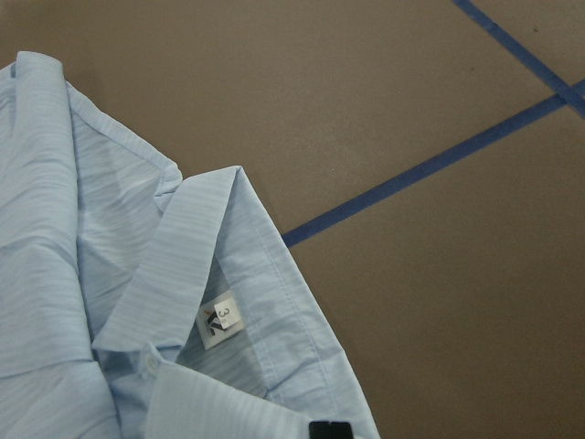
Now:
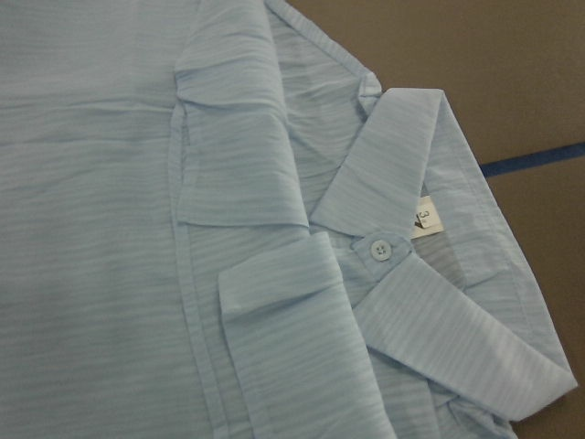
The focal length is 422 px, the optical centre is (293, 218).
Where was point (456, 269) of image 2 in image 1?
[256, 371]
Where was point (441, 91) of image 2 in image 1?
[239, 166]
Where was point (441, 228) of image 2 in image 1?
[242, 325]
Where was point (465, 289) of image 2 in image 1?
[266, 392]
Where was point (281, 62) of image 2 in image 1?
[88, 176]
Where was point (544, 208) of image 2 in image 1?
[357, 270]
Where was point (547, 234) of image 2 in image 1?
[362, 301]
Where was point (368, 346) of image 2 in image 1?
out of view
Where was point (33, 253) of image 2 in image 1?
out of view
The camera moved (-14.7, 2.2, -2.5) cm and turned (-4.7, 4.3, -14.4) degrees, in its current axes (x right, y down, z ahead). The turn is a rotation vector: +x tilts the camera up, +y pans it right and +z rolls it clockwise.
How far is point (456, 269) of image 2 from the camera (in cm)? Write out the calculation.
In image 1: (256, 371)
Lens distortion: small
Corrected for the turn = (256, 371) rotated by (4.7, -4.3, 14.4) degrees = (193, 317)
Shift in x = 193 − 456 = -263 px
Pixels from centre = 193 − 293 = -100 px
Depth = (focal length × move right − pixels from centre × move ahead) ÷ shift = (422 × (-14.7) − (-100) × (-2.5)) ÷ (-263) = (-6203.4 − 250) ÷ (-263) = -6453.4 ÷ (-263) = 24.5 cm
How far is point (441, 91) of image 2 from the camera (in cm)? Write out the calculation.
In image 1: (239, 166)
Lens distortion: small
Corrected for the turn = (239, 166) rotated by (4.7, -4.3, 14.4) degrees = (225, 114)
Shift in x = 225 − 441 = -216 px
Pixels from centre = 225 − 293 = -68 px
Depth = (focal length × move right − pixels from centre × move ahead) ÷ shift = (422 × (-14.7) − (-68) × (-2.5)) ÷ (-216) = (-6203.4 − 170) ÷ (-216) = -6373.4 ÷ (-216) = 29.5 cm
